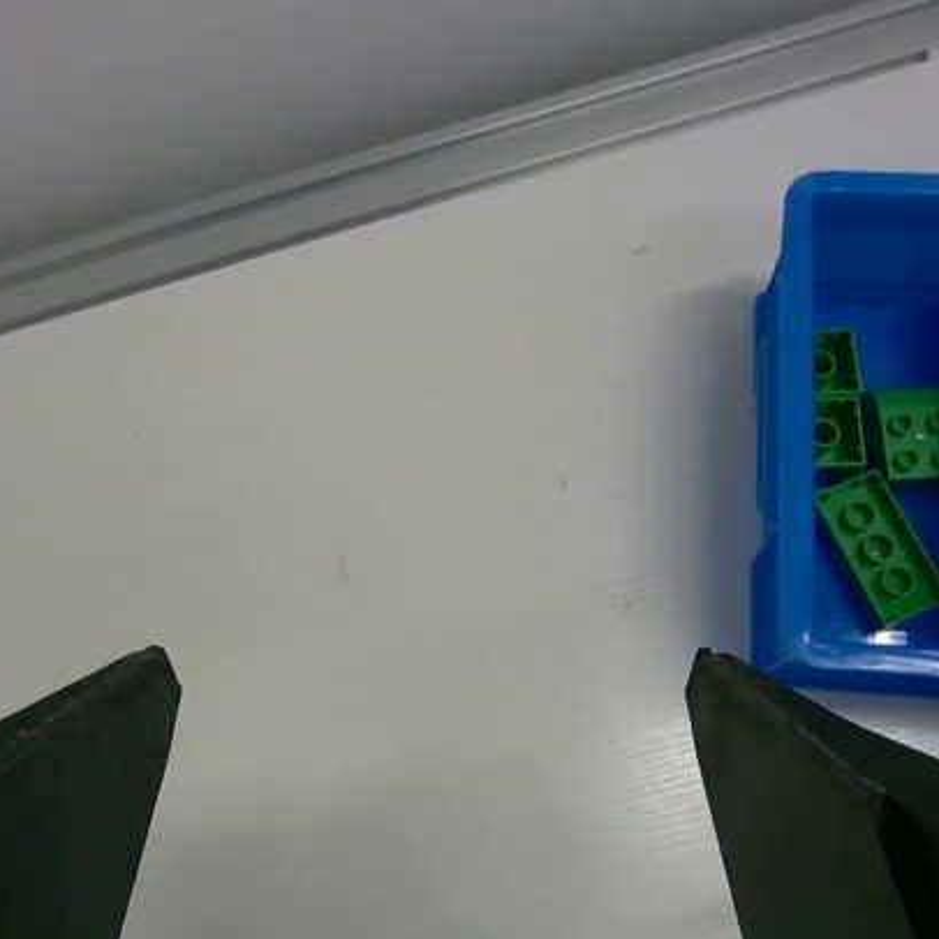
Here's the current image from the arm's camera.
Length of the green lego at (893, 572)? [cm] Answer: 6
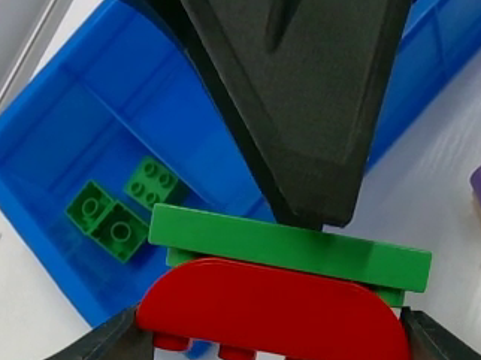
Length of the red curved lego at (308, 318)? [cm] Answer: 6
